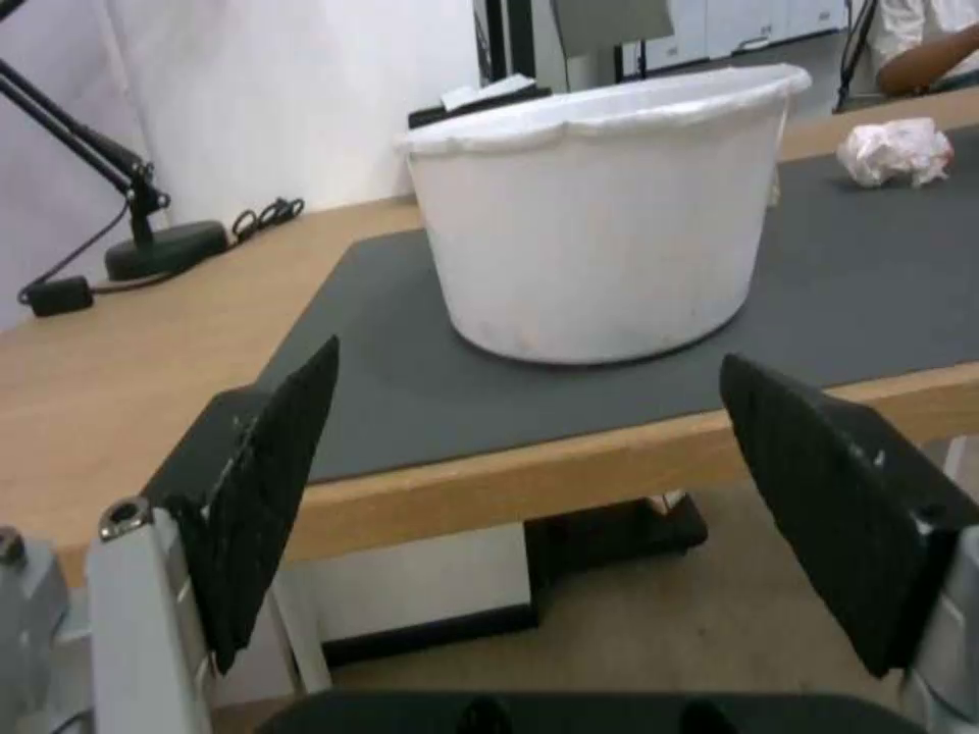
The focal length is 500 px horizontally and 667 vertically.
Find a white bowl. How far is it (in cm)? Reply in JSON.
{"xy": [597, 208], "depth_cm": 22.0}
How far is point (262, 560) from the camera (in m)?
0.10
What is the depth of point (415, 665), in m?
1.09
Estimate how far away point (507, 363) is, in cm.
28.6
